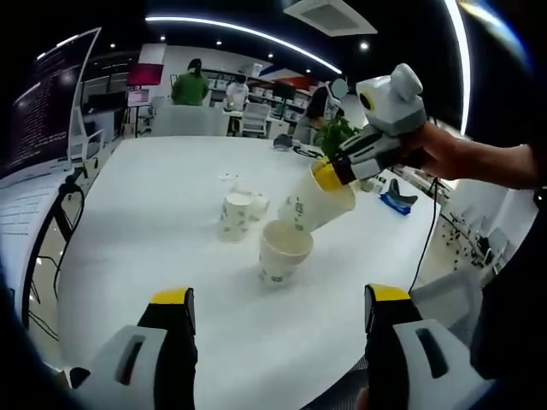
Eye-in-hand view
### What's the range from the camera to pixel <328, 276>?
Options: 191 mm | 331 mm
331 mm

### For this image, determine the depth of pixel <308, 288>.
Options: 298 mm | 616 mm
298 mm

### Work out how far pixel <289, 257> is from pixel <325, 346>.
Options: 68 mm | 158 mm | 104 mm | 45 mm
158 mm

### please estimate depth for pixel <325, 346>
Options: 204 mm | 423 mm
204 mm

### Compute the depth of pixel <272, 149> in camera coordinates.
Options: 3240 mm | 5730 mm | 1036 mm | 1832 mm
1036 mm

